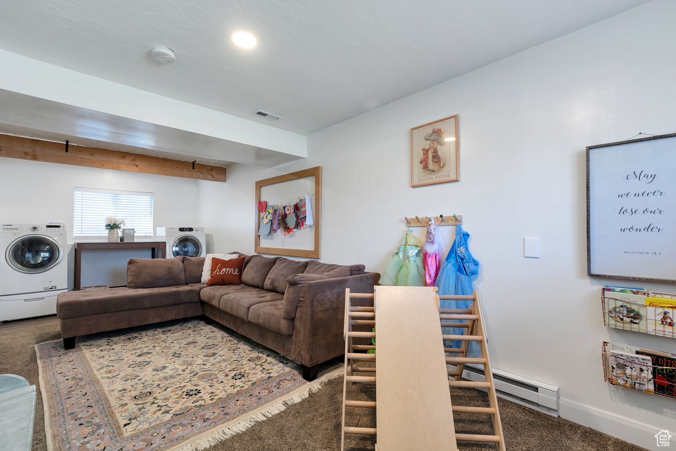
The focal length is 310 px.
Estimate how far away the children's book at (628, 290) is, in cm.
176.8
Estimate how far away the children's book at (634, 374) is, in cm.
171.0
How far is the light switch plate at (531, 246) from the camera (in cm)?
213.7
